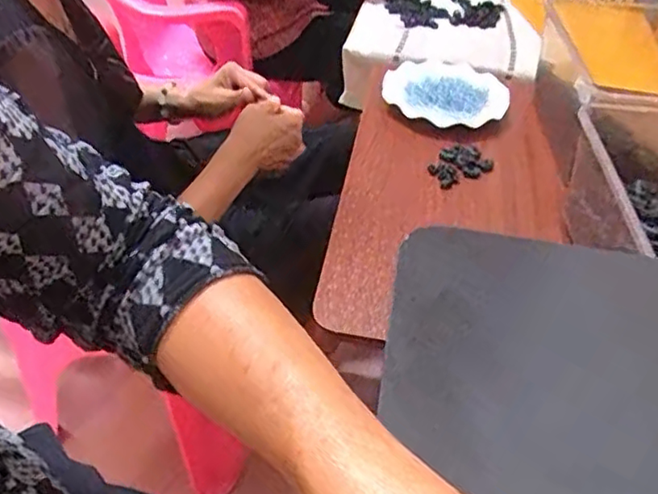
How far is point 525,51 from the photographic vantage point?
45.88 inches

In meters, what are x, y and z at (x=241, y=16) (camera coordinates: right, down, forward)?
(-0.180, -0.473, 1.269)

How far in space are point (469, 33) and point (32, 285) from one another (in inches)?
44.49

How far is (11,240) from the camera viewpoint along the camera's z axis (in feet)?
0.854

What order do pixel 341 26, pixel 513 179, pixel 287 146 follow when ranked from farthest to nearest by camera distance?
pixel 341 26 > pixel 513 179 > pixel 287 146

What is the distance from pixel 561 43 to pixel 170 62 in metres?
0.910

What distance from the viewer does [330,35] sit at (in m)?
1.439

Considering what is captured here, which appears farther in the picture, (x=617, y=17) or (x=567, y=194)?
(x=617, y=17)

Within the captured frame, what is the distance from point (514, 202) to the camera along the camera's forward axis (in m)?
0.787

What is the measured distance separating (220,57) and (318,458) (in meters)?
1.284

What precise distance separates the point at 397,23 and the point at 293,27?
391 millimetres

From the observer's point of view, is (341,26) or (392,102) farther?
(341,26)

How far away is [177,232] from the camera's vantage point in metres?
0.302

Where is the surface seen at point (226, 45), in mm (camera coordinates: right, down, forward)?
(-222, -435, 1334)

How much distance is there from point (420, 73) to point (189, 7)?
2.047 ft

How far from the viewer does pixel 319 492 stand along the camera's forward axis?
194 millimetres

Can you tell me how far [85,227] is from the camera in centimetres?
28.1

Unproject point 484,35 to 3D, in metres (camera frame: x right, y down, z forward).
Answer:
(0.305, -0.415, 1.211)

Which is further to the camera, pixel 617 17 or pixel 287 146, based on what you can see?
pixel 617 17

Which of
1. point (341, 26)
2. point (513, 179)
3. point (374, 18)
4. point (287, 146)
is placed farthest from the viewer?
point (341, 26)

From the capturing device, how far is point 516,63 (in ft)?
3.866

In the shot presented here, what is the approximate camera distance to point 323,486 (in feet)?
0.637

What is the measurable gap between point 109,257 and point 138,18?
1.274 metres
